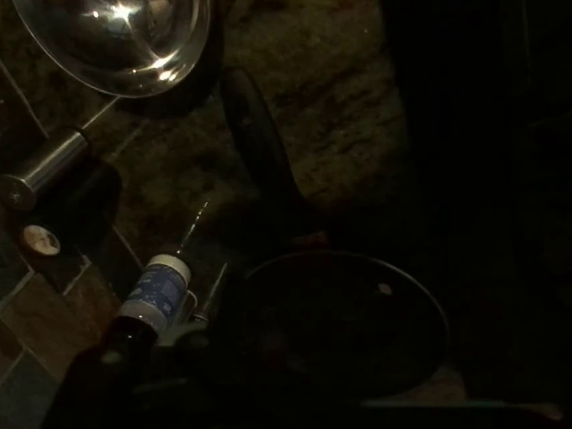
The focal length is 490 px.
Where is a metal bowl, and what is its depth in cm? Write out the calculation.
Position in the image: (118, 40)
Endpoints: (43, 49), (204, 49)
Span in pixels = 204 − 43 = 161 px
Actual span ≈ 10.6 cm
Depth = focal length × actual span ÷ span in pixels = 490 × 10.6 ÷ 161 = 32.3 cm
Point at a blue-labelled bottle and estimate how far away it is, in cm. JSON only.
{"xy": [155, 289], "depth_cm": 44.4}
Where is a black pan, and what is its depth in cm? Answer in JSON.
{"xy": [333, 326], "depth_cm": 49.7}
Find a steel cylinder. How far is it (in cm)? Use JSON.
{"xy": [52, 161], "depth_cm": 38.0}
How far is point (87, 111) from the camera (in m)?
0.399
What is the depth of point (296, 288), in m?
0.464
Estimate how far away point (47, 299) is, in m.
0.384
